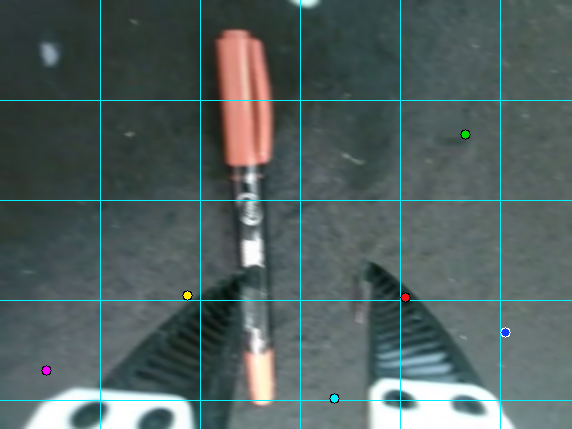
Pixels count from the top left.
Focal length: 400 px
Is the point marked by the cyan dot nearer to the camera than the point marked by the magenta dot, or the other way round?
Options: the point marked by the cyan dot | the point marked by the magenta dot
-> the point marked by the magenta dot
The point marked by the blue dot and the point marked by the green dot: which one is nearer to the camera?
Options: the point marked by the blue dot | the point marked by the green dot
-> the point marked by the green dot
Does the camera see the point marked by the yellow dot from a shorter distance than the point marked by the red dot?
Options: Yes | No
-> No
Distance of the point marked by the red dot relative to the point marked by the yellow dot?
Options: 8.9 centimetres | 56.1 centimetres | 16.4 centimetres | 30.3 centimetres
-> 8.9 centimetres
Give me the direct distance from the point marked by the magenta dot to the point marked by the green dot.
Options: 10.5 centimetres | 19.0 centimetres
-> 19.0 centimetres
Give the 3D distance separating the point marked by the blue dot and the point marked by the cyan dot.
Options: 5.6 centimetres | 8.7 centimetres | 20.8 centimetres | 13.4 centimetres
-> 8.7 centimetres
